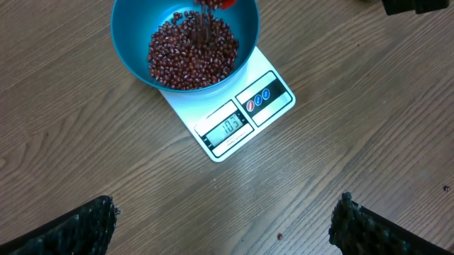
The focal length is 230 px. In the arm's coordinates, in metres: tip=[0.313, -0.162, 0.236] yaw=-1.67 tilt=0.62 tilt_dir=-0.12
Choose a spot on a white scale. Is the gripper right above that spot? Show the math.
White scale: pixel (225, 112)
Spot straight below the gripper: (223, 178)
Gap right in the image ≈ 0.001 m
Gap up in the image ≈ 0.092 m
Image right, in the arm's axes = (cos(yaw), sin(yaw)) = (cos(-1.67), sin(-1.67)) = (-0.099, -0.995)
Image up, in the arm's axes = (-sin(yaw), cos(yaw)) = (0.995, -0.099)
Move = gap right * image right + gap up * image up = 0.001 * (-0.099, -0.995) + 0.092 * (0.995, -0.099) = (0.091, -0.010) m
Target = tip + move = (0.313, -0.162) + (0.091, -0.010) = (0.404, -0.172) m
Distance to move = sqrt(0.091^2 + (-0.010)^2) = 0.092 m
Lined up (within 0.02 m)? 0.092 >= 0.02, so no
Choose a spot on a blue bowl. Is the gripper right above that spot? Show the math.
Blue bowl: pixel (139, 15)
Spot straight below the gripper: (223, 178)
Gap right in the image ≈ -0.113 m
Gap up in the image ≈ 0.208 m
Image right, in the arm's axes = (cos(yaw), sin(yaw)) = (cos(-1.67), sin(-1.67)) = (-0.099, -0.995)
Image up, in the arm's axes = (-sin(yaw), cos(yaw)) = (0.995, -0.099)
Move = gap right * image right + gap up * image up = -0.113 * (-0.099, -0.995) + 0.208 * (0.995, -0.099) = (0.218, 0.092) m
Target = tip + move = (0.313, -0.162) + (0.218, 0.092) = (0.531, -0.070) m
Distance to move = sqrt(0.218^2 + 0.092^2) = 0.237 m
Lined up (within 0.02 m)? 0.237 >= 0.02, so no
